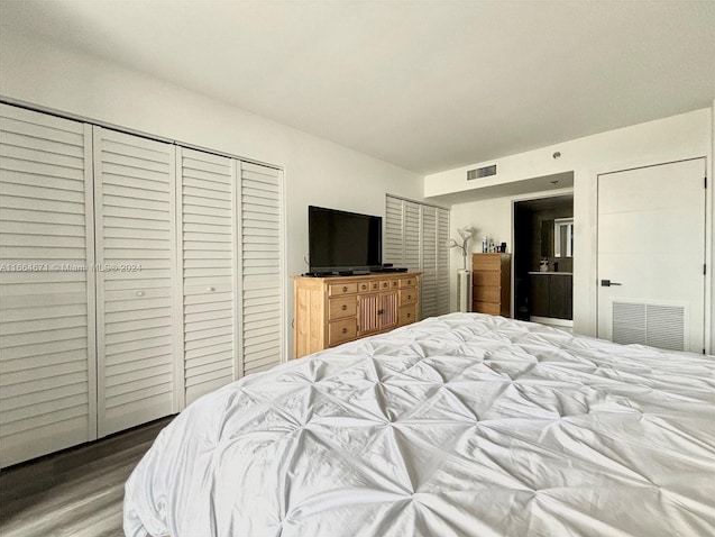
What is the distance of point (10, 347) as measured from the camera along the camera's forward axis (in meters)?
1.65

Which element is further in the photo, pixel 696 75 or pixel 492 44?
pixel 696 75

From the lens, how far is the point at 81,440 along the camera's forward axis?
1859 mm

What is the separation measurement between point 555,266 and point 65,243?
6531 mm

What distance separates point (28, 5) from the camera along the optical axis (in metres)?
1.50

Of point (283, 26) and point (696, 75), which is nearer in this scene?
point (283, 26)

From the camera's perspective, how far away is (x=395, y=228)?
4.11m

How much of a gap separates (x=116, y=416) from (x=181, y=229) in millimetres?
1372

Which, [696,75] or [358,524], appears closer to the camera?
[358,524]

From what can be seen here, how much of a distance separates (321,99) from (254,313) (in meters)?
1.95

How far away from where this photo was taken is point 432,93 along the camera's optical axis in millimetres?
2299

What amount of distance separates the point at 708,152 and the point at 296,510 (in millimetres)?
4081

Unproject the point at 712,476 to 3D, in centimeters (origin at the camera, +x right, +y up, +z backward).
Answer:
(75, -44, -62)

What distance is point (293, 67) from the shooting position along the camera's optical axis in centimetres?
199

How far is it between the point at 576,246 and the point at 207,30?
3.91m

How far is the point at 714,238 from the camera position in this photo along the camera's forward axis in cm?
254

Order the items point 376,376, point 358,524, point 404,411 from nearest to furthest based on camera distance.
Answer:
1. point 358,524
2. point 404,411
3. point 376,376

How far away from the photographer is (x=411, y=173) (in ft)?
14.1

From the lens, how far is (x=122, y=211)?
2015 millimetres

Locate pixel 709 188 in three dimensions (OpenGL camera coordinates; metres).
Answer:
(3.12, 0.71, -2.58)

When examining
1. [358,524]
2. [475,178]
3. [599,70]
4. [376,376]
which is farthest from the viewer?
[475,178]

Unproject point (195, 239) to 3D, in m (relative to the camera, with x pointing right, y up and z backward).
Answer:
(-1.31, 0.23, -2.35)

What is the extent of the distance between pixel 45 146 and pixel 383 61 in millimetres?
2147
